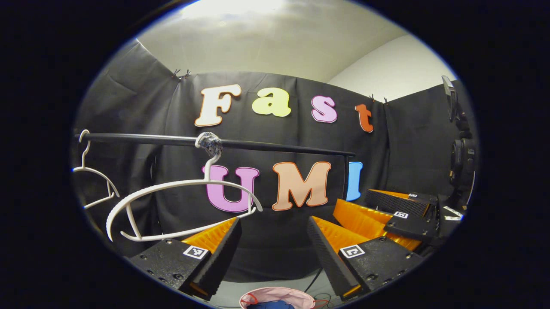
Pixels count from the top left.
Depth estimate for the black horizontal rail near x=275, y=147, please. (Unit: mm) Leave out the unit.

263

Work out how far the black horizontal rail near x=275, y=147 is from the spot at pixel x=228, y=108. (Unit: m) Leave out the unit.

0.575

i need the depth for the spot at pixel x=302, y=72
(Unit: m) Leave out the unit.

1.647

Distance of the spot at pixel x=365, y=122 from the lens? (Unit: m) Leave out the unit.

0.830

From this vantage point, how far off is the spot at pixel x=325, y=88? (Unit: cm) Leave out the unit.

81.1

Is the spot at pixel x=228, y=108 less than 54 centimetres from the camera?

no

